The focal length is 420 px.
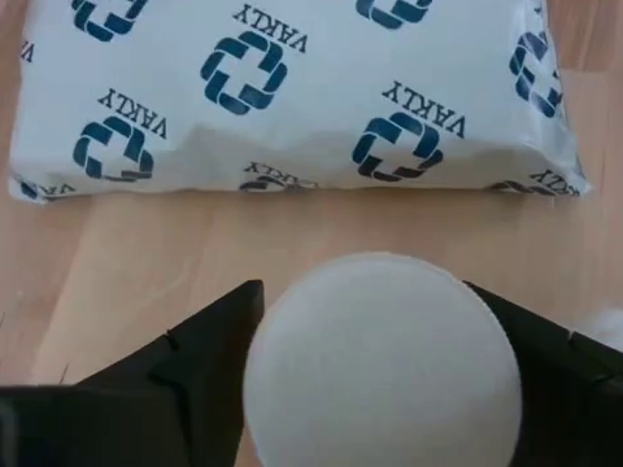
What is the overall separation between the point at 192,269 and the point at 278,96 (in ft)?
0.217

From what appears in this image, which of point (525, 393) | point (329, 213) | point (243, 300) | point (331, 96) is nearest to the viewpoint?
point (525, 393)

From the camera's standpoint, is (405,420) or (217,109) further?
(217,109)

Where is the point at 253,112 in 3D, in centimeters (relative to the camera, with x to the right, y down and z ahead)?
(-1.6, -3.3, 11.7)

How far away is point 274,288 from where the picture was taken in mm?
141

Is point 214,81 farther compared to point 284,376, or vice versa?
point 214,81

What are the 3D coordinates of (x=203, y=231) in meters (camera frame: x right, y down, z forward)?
(-0.038, -0.001, 0.150)

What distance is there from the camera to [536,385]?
6.9 centimetres

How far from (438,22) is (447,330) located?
0.085 meters

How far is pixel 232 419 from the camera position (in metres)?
0.082

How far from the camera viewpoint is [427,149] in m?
0.112

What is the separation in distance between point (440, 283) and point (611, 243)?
0.295 ft

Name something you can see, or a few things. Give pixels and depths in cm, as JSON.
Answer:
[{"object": "round white cap", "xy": [382, 363], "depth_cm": 7.6}]

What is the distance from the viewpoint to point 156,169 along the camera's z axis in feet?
0.416

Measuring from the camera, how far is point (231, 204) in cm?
15.1

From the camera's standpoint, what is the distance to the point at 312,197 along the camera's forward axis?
14.8 centimetres

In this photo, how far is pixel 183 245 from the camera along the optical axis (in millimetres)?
149
